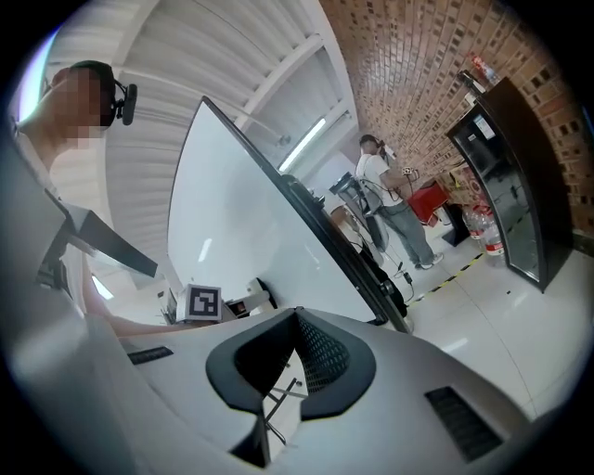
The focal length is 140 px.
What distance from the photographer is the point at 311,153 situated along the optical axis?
10.570 feet

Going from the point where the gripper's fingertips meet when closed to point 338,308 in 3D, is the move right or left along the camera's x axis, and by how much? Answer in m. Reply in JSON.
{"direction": "right", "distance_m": 0.097}

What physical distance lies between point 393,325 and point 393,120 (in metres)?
2.554

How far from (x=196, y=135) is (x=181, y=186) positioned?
0.280 meters

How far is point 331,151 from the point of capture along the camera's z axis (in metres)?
3.133

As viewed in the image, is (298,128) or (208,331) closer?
(208,331)

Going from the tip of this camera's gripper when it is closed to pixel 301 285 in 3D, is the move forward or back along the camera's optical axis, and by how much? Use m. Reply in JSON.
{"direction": "forward", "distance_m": 0.216}

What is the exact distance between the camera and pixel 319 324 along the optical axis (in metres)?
0.081

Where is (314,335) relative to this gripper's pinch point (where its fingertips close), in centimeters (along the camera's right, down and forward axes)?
(1.8, 1.1, -2.7)

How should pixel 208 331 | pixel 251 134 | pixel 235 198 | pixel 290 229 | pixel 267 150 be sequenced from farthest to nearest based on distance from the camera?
1. pixel 267 150
2. pixel 251 134
3. pixel 235 198
4. pixel 290 229
5. pixel 208 331

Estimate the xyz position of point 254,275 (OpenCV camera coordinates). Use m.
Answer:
(-0.130, 0.115, 0.403)

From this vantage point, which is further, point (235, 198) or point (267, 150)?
point (267, 150)

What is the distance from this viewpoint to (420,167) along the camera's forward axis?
176.0 centimetres

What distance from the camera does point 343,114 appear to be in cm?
248.8

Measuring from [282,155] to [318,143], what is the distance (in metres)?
1.032

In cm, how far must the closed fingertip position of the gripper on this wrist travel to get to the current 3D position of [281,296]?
28.5

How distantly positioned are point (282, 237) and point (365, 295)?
214mm

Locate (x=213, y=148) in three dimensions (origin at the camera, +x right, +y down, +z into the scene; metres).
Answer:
(-0.280, -0.292, 0.375)

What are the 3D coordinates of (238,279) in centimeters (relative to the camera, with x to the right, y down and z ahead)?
(-20.6, 15.0, 45.7)

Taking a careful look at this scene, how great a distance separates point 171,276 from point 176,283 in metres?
0.254

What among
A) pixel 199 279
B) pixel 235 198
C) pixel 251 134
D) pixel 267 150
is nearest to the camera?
pixel 235 198

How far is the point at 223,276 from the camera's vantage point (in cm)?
51.6

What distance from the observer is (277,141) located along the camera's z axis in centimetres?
250.1

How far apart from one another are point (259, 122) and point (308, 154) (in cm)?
164.2

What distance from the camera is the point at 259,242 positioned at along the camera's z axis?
0.359 metres

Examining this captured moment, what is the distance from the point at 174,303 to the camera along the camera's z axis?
1573 millimetres

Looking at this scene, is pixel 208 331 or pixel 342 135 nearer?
pixel 208 331
